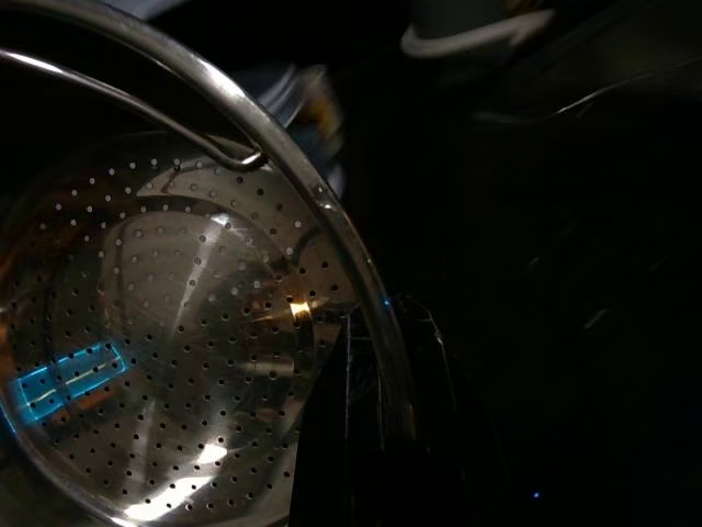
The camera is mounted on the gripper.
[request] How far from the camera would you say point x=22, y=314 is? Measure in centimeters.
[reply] Point x=22, y=314 sits about 15.3 centimeters away.
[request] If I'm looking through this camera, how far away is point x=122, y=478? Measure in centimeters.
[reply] Roughly 15.4 centimeters from the viewpoint.
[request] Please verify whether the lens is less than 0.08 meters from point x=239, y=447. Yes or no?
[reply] No
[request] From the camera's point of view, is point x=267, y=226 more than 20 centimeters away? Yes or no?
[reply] No
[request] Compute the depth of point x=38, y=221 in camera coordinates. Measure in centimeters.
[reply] 14.3 centimeters from the camera.
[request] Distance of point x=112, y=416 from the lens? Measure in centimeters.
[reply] Around 15.2 centimeters.
